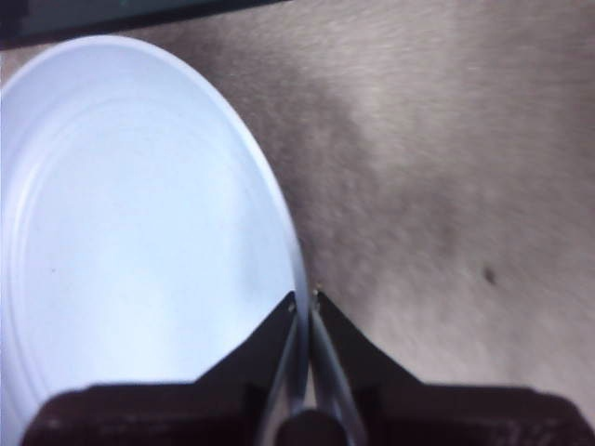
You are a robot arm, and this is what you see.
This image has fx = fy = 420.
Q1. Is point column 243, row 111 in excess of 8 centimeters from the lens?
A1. Yes

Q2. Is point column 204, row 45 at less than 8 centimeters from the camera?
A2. No

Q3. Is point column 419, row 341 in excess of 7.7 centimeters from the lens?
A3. Yes

